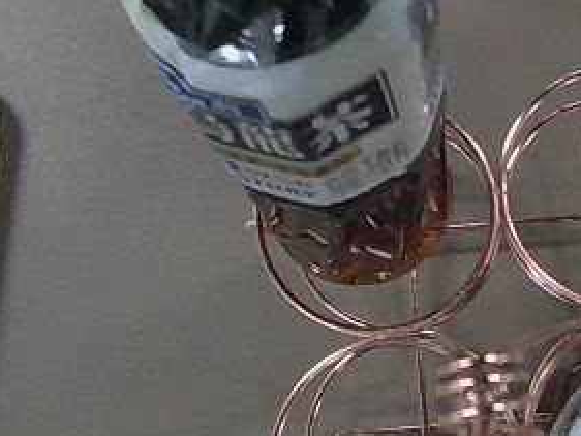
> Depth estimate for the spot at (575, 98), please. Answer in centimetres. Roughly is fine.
The spot at (575, 98) sits about 46cm away.
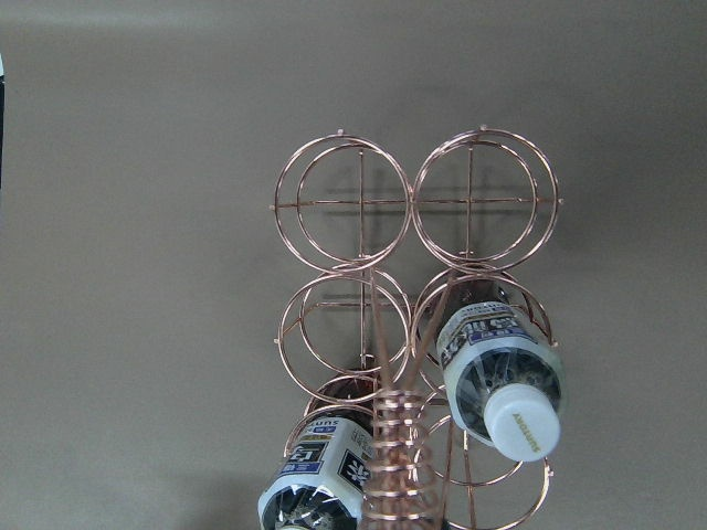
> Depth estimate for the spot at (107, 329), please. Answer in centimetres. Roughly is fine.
The spot at (107, 329) sits about 47cm away.
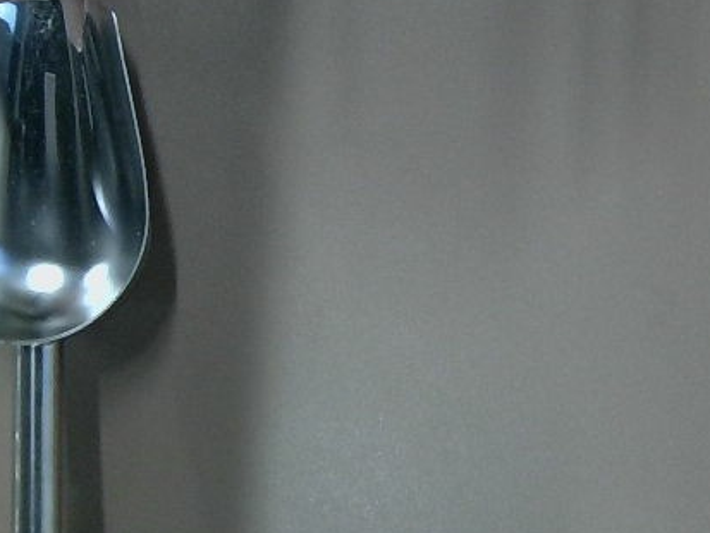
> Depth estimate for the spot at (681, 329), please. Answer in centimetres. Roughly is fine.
The spot at (681, 329) sits about 35cm away.
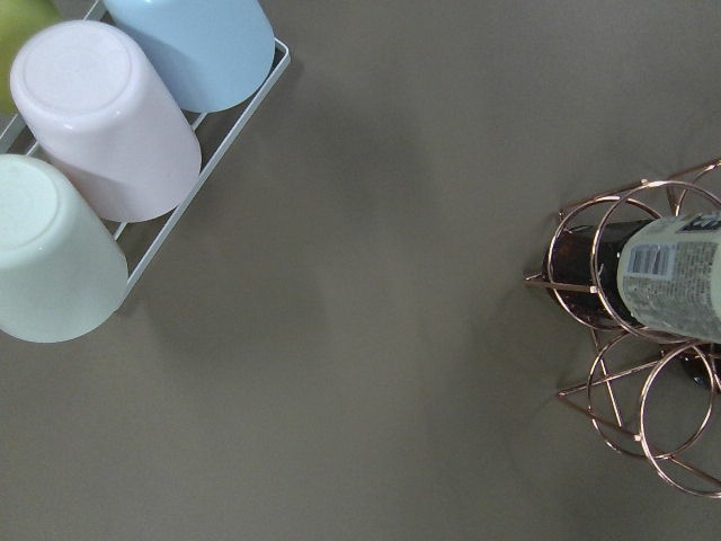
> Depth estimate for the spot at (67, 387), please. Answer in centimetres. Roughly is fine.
The spot at (67, 387) sits about 37cm away.
